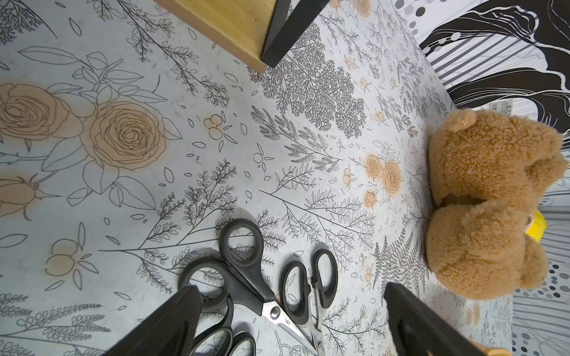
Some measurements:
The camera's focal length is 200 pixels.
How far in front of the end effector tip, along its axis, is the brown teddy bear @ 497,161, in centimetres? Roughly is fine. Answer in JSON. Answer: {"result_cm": 17}
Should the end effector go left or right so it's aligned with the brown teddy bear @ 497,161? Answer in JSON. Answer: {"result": "right"}
